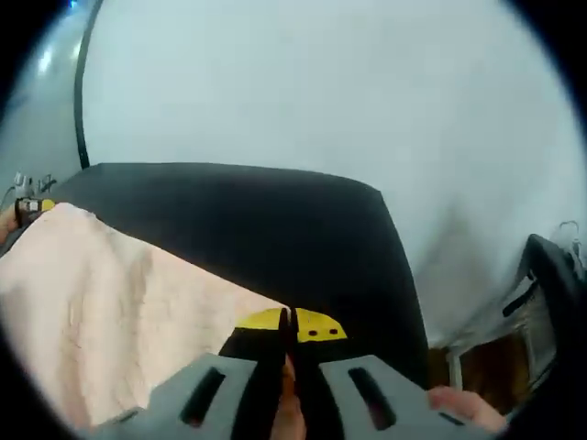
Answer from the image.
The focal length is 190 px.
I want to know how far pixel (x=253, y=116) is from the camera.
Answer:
It's 361mm away.
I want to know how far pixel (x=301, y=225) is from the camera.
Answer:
It's 223mm away.
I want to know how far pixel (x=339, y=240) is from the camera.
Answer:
It's 202mm away.
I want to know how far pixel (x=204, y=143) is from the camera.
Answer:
It's 415mm away.
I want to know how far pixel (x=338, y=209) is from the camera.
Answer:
It's 264mm away.
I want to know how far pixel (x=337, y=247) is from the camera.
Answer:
It's 192mm away.
